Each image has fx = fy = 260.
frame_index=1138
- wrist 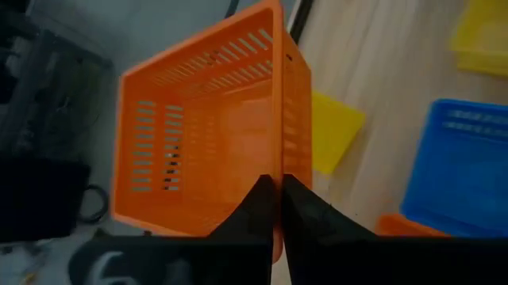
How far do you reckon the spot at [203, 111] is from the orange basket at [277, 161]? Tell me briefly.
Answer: 0.137 m
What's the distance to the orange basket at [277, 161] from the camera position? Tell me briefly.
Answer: Roughly 0.103 m.
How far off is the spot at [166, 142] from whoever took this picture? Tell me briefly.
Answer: Approximately 0.230 m.
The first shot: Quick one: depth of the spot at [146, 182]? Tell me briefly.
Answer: Looks like 0.214 m.
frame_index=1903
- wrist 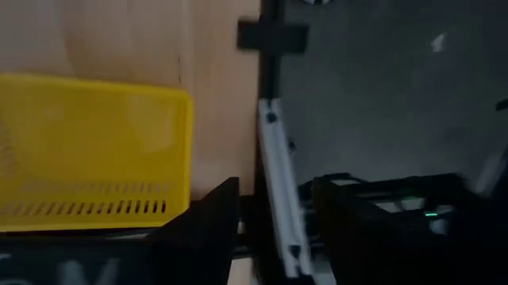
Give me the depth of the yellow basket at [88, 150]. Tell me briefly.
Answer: About 0.226 m from the camera.
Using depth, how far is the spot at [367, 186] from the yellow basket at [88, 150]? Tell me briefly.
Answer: Around 0.316 m, point to point.
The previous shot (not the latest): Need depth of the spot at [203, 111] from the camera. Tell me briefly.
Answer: Looks like 0.223 m.
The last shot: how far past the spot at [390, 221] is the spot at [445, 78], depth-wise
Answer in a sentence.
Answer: The spot at [445, 78] is 0.225 m farther back.
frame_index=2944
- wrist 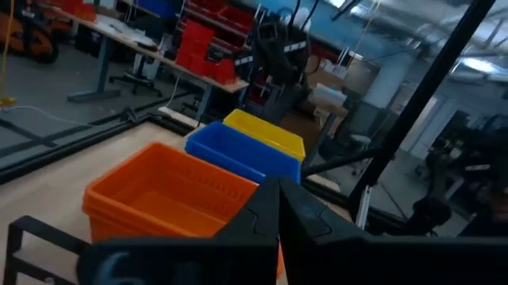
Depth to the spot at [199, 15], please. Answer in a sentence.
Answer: It's 4.663 m away.
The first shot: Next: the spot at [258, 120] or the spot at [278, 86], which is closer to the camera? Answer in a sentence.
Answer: The spot at [278, 86] is nearer the lens.
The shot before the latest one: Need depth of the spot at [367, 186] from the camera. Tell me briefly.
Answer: About 0.333 m.
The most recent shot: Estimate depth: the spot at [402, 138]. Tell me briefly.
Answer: Around 0.749 m.
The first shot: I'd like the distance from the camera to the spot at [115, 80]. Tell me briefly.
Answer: Depth: 2.305 m.
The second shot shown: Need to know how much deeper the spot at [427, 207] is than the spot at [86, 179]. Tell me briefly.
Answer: 0.101 m more distance.
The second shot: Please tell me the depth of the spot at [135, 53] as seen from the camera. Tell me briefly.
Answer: Maybe 0.205 m.
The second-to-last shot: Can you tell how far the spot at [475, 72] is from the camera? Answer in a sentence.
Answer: The spot at [475, 72] sits about 0.299 m away.
